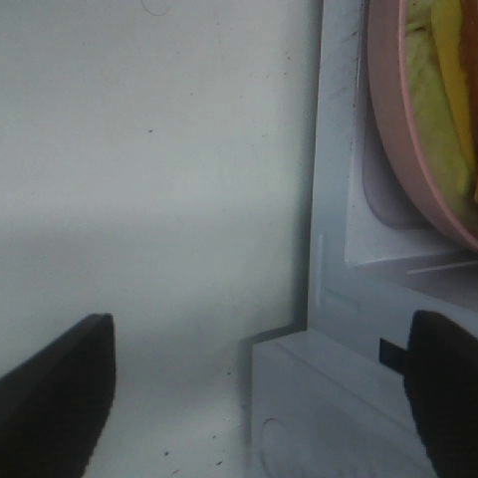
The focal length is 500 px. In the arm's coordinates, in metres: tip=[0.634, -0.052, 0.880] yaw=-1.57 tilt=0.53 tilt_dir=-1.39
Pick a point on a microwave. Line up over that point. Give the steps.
Microwave: at (433, 365)
Where the gripper would land: (115, 221)
Offset right in the picture ≈ 0.024 m
Offset up in the picture ≈ 0.005 m (as if seen from straight overhead; perspective puts the point's pixel below the landing spot)
Picture right, in the arm's axes = (cos(yaw), sin(yaw)) = (cos(-1.57), sin(-1.57)) = (0.001, -1.000)
Picture up, in the arm's axes = (-sin(yaw), cos(yaw)) = (1.000, 0.001)
Move = offset right · picture right + offset up · picture up = 0.024 · (0.001, -1.000) + 0.005 · (1.000, 0.001) = (0.005, -0.024) m
Goal = tip + move = (0.634, -0.052) + (0.005, -0.024) = (0.639, -0.076) m
Distance to move = √(0.005² + (-0.024)²) = 0.025 m
Lined up already (within 0.02 m)? 0.025 ≥ 0.02, so no
